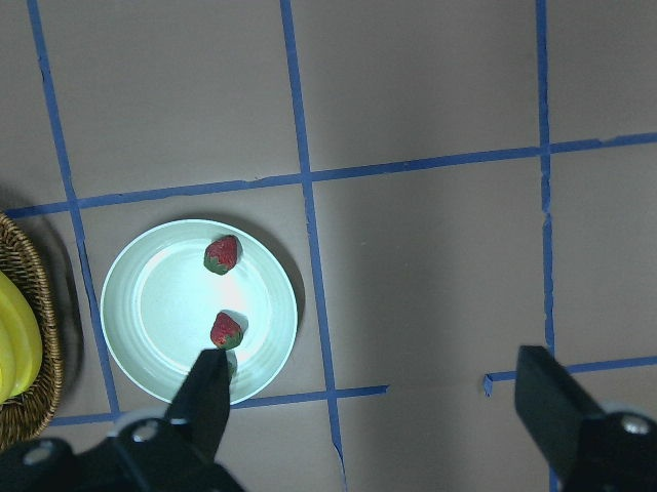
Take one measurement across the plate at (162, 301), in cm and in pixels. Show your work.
True size ≈ 19.4 cm
Endpoints: (100, 308), (295, 314)
Apparent size = √((295 − 100)² + (314 − 308)²) = 195 px
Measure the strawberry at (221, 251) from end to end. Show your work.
True size ≈ 3.5 cm
Endpoints: (221, 238), (221, 274)
Apparent size = 274 − 238 = 36 px
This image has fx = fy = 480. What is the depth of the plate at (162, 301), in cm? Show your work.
Distance = focal length × true size / apparent size = 480 × 19.4 / 195 = 47.8 cm
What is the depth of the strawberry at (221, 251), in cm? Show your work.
Distance = focal length × true size / apparent size = 480 × 3.5 / 36 = 46.7 cm
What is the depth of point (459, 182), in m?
0.479
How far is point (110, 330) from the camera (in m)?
0.485
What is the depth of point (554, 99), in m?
0.465
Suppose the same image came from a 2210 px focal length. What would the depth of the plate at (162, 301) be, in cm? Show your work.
Distance = focal length × true size / apparent size = 2210 × 19.4 / 195 = 219.9 cm
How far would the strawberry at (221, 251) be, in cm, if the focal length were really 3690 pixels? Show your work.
Distance = focal length × true size / apparent size = 3690 × 3.5 / 36 = 358.8 cm
